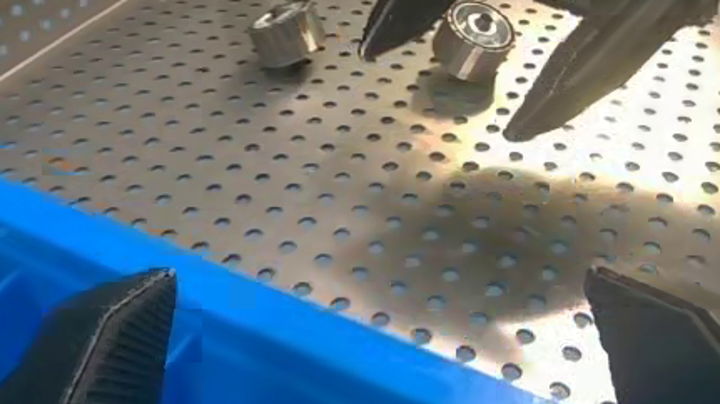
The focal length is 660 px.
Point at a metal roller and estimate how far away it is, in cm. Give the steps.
Pixel: (473, 37)
Endpoints: (453, 76), (492, 7)
Size in pixels = √((492 − 453)² + (76 − 7)²) = 79 px
True size ≈ 3.9 cm
Depth = focal length × true size ÷ size in pixels = 660 × 3.9 ÷ 79 = 32.6 cm
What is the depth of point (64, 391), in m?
0.067
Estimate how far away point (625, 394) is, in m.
0.091
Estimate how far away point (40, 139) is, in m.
0.310
